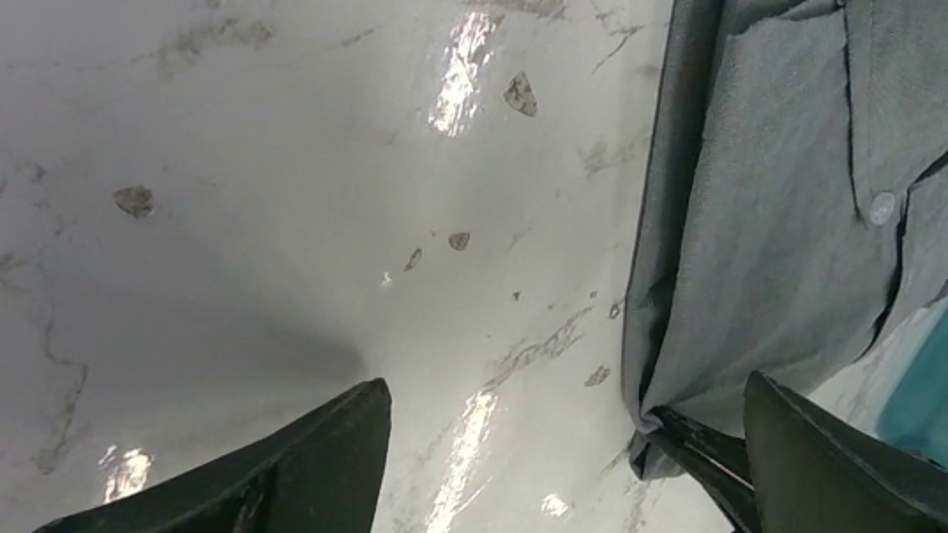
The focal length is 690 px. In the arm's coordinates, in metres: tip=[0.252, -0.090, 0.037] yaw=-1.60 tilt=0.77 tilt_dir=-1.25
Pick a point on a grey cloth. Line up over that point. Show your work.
Grey cloth: pixel (904, 16)
Where the gripper would land: (471, 325)
Offset right in the picture: about 0.141 m
Offset up in the picture: about 0.053 m
Picture right, in the arm's axes = (cos(yaw), sin(yaw)) = (cos(-1.60), sin(-1.60)) = (-0.029, -1.000)
Picture up, in the arm's axes = (-sin(yaw), cos(yaw)) = (1.000, -0.029)
Move = offset right * picture right + offset up * picture up = 0.141 * (-0.029, -1.000) + 0.053 * (1.000, -0.029) = (0.049, -0.143) m
Goal = tip + move = (0.252, -0.090) + (0.049, -0.143) = (0.301, -0.233) m
Distance to move = sqrt(0.049^2 + (-0.143)^2) = 0.151 m
Lined up before the move (within 0.02 m)? 0.151 >= 0.02, so no
